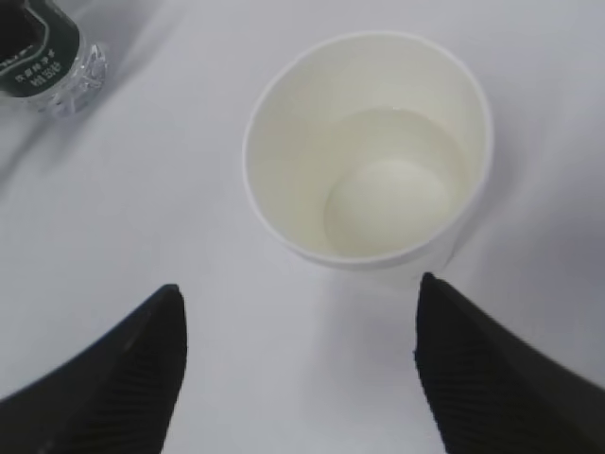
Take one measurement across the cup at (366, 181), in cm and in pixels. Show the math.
True size: about 7.9 cm
Edge pixels: (361, 269), (375, 32)
Size in the image = sqrt((375 - 361)^2 + (269 - 32)^2) = 237 px
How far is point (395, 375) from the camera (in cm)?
19.5
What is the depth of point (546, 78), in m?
0.226
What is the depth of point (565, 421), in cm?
6.5
